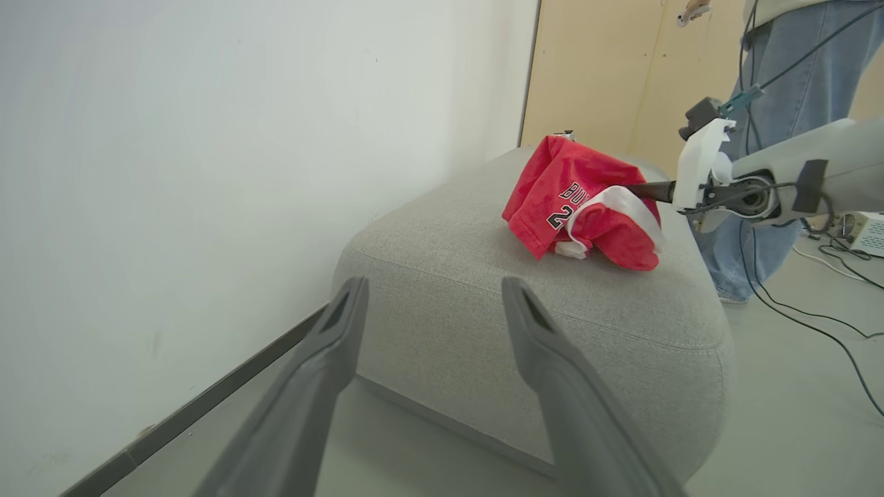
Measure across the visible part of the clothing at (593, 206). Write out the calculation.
Actual size ≈ 13.1 cm
Edge pixels: (573, 256), (613, 158)
Apparent size = √((613 − 573)² + (256 − 158)²) = 106 px
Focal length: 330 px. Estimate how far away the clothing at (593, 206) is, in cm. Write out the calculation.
Distance = focal length × actual size / apparent size = 330 × 13.1 / 106 = 40.8 cm
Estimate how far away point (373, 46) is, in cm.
75.9
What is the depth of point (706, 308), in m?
0.39
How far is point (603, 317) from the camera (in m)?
0.39
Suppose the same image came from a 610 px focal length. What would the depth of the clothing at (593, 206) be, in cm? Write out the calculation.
Distance = focal length × actual size / apparent size = 610 × 13.1 / 106 = 75.4 cm
